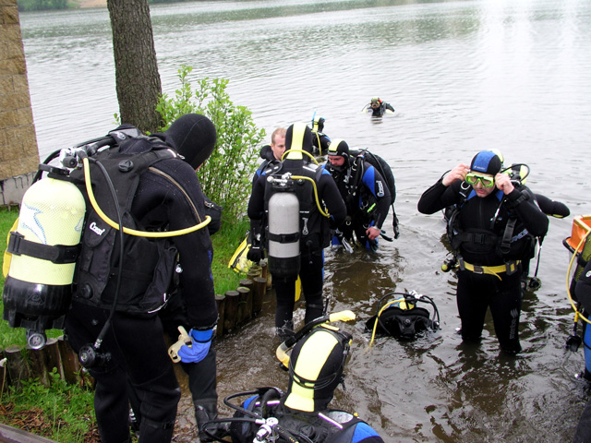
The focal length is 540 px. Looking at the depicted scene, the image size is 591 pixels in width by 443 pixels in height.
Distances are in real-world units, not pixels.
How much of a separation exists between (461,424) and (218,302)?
2.22m

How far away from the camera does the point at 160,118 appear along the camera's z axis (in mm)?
6832

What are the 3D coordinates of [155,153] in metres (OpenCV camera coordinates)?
(-0.69, -0.34, 2.69)

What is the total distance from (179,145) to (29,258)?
1.01m

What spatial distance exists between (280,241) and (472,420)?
6.39 ft

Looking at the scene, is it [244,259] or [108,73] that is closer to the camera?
[244,259]

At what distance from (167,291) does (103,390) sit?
0.75 m

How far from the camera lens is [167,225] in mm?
2691

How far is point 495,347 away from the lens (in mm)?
4922

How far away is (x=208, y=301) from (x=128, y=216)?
60 cm

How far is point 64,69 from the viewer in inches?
931

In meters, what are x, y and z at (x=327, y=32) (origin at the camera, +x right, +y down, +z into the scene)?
(2.05, -12.16, 34.88)

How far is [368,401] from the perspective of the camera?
4.21m

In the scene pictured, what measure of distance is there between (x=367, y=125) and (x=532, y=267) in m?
8.36

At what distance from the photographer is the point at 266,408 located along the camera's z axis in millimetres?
2475

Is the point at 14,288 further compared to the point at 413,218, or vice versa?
the point at 413,218

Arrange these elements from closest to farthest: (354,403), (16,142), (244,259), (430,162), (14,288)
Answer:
(14,288), (354,403), (244,259), (16,142), (430,162)

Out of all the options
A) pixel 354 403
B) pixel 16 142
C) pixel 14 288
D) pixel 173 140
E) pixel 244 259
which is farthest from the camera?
pixel 16 142

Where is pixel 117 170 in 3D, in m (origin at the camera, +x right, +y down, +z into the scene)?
(-0.85, -0.24, 2.59)

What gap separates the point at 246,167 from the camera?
694 cm

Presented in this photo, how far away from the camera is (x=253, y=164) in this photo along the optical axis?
6.75 meters

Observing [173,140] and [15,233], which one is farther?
[173,140]

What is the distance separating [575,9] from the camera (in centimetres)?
4109
